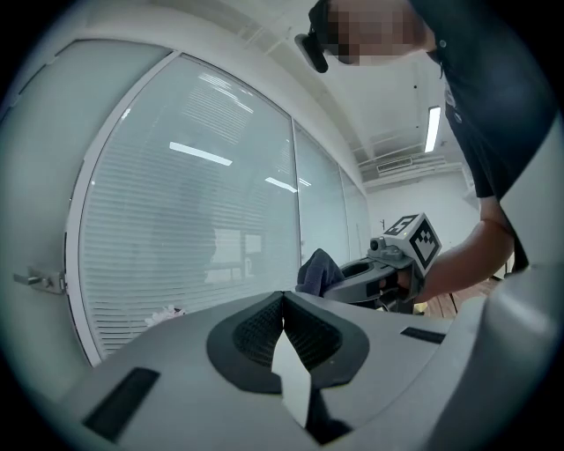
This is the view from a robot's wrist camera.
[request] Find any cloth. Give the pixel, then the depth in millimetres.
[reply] (316,269), 158 mm
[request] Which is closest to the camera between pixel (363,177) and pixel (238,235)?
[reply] pixel (238,235)
